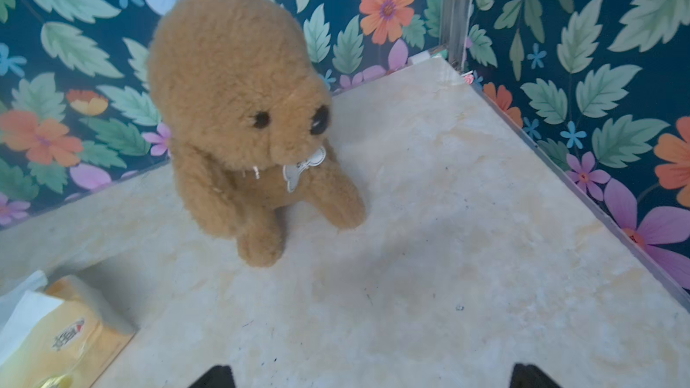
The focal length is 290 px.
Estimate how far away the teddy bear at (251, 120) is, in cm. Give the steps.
Physical size ≈ 11.5 cm
Endpoints: (169, 146), (331, 95)
Size in the image = √((331 - 169)² + (146 - 95)²) = 170 px
Depth = focal length · physical size / size in the image = 290 · 11.5 / 170 = 19.6 cm
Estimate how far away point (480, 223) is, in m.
0.318
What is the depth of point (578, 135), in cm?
34.5
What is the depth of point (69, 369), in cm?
26.0
